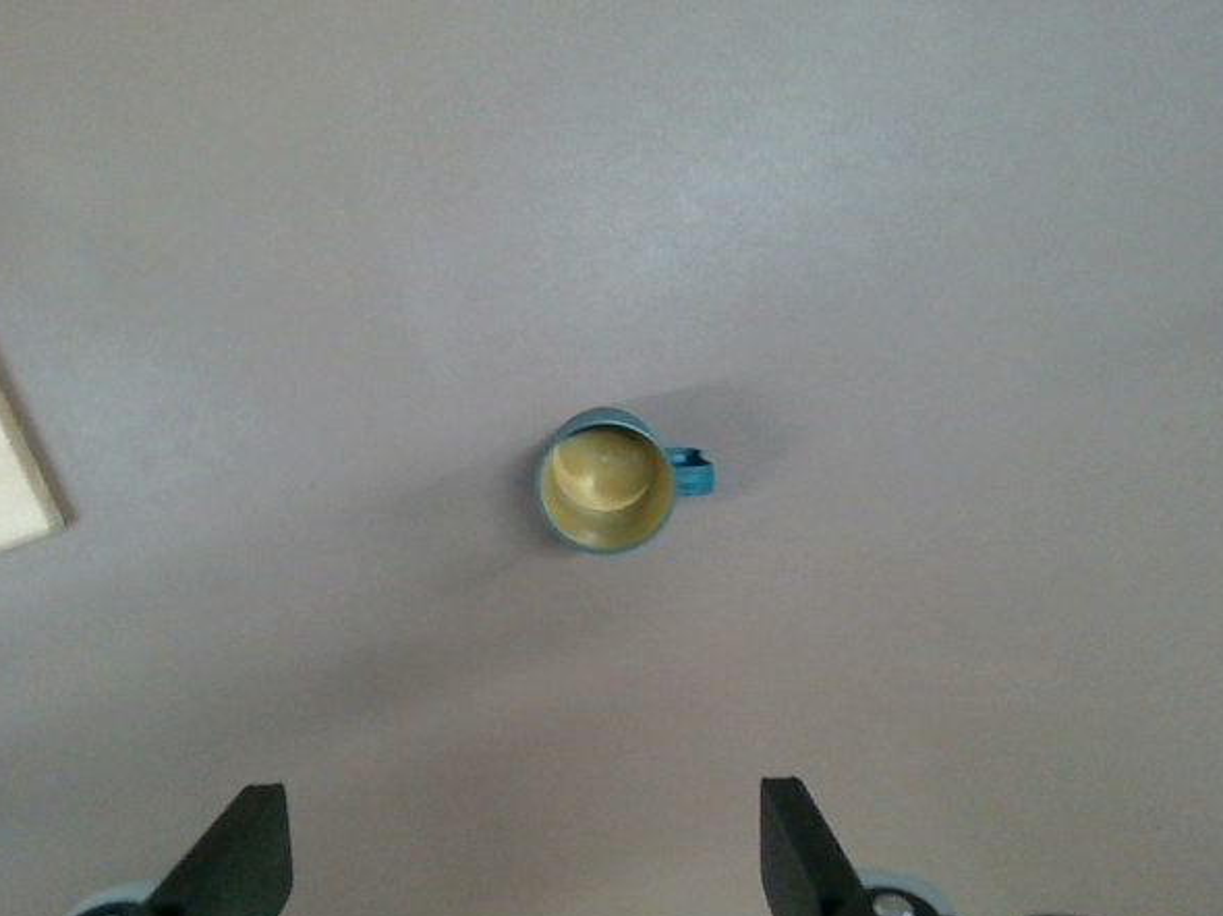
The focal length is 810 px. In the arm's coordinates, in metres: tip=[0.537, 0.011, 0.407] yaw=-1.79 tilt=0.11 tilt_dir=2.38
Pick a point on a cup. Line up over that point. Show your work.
Cup: at (606, 479)
Going straight down, the gripper lands at: (592, 463)
Offset right in the image ≈ 0.010 m
Offset up in the image ≈ -0.012 m
Image right, in the arm's axes = (cos(yaw), sin(yaw)) = (cos(-1.79), sin(-1.79)) = (-0.217, -0.976)
Image up, in the arm's axes = (-sin(yaw), cos(yaw)) = (0.976, -0.217)
Move = offset right * image right + offset up * image up = 0.010 * (-0.217, -0.976) + (-0.012) * (0.976, -0.217) = (-0.014, -0.007) m
Goal = tip + move = (0.537, 0.011) + (-0.014, -0.007) = (0.523, 0.004) m
Length of the move = sqrt((-0.014)^2 + (-0.007)^2) = 0.016 m
Already lined up (within 0.02 m)? 0.016 < 0.02, so yes
